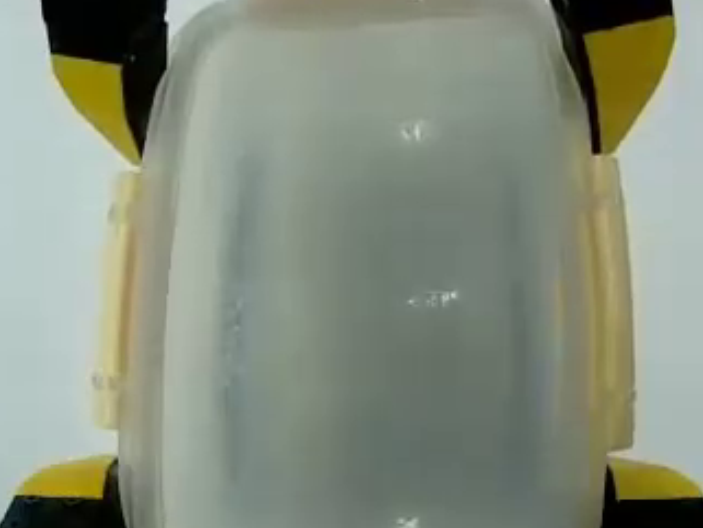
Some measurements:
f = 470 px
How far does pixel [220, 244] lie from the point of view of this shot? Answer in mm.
136 millimeters
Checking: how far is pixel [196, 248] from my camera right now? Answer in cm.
13 centimeters
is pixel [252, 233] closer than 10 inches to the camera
yes
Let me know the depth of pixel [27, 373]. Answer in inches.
7 inches
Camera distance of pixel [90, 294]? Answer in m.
0.18 meters
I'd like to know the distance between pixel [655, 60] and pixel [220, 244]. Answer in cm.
12 centimeters
